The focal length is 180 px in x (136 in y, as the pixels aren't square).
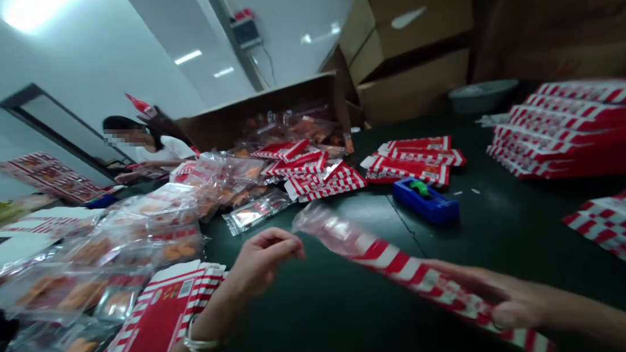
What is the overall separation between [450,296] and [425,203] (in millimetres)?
296

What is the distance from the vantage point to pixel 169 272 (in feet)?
1.304

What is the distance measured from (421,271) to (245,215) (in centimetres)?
55.3

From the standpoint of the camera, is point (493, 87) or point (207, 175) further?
point (493, 87)

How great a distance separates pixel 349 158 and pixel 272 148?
12.68 inches

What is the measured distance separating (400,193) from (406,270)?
357mm

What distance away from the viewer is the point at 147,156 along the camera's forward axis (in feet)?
4.208

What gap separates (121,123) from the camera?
104.7 centimetres

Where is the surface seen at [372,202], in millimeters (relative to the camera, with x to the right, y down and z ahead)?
(171, 102, 533)

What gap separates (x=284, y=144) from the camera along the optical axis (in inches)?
26.94

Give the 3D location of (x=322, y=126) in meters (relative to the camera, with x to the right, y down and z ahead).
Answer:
(0.039, -0.294, 0.849)

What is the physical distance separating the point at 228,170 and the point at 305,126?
0.473 meters

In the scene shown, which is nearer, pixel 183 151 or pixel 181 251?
pixel 181 251

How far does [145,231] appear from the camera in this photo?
49.2 cm

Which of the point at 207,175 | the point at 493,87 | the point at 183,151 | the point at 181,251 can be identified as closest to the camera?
the point at 181,251

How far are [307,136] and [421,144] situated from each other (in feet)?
1.484

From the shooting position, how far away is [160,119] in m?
1.771

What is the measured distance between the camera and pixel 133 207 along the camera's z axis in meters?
0.548

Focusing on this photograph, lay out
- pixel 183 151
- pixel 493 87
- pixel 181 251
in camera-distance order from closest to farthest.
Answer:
pixel 181 251 < pixel 493 87 < pixel 183 151

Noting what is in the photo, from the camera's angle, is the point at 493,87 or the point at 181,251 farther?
the point at 493,87

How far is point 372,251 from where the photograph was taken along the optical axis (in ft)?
0.541

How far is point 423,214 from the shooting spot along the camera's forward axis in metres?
0.433

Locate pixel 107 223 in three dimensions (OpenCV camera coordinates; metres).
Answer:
(-0.669, 0.203, 0.515)
